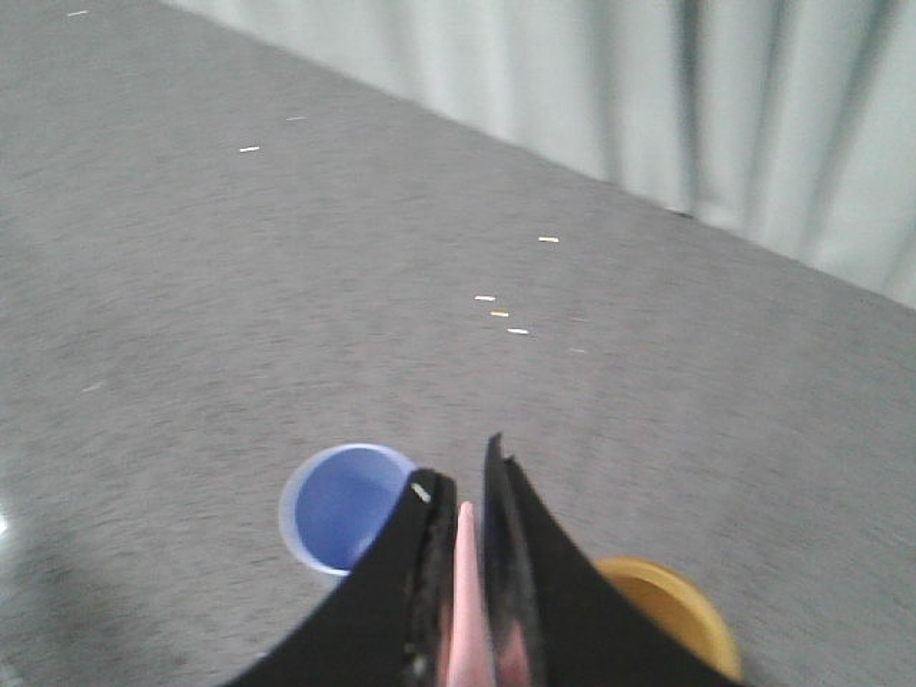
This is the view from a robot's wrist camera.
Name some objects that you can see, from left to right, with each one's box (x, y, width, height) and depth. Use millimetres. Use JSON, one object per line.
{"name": "white curtain", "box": [167, 0, 749, 308], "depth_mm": 556}
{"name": "blue bowl", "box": [279, 444, 136, 134], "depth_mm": 436}
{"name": "yellow bowl", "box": [595, 557, 146, 124], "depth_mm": 347}

